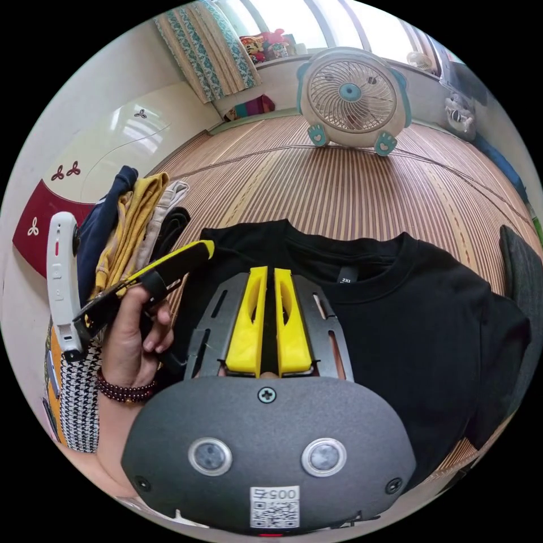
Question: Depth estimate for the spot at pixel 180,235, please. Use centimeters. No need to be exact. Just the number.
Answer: 34

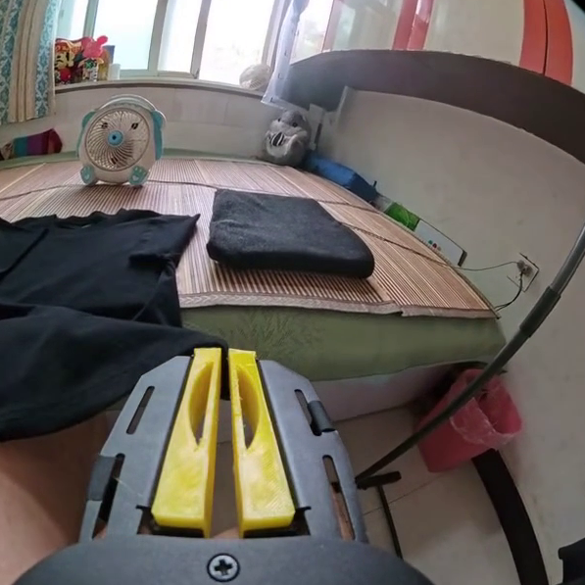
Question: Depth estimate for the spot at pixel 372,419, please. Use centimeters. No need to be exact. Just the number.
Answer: 100

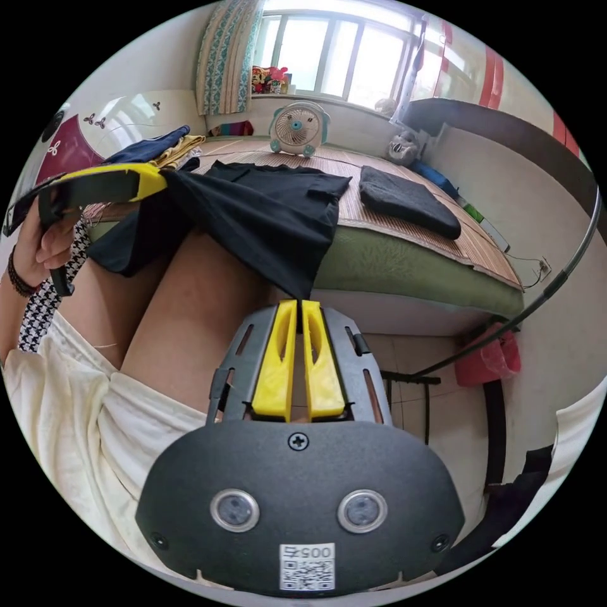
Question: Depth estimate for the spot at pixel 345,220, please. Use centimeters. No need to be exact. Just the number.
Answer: 39

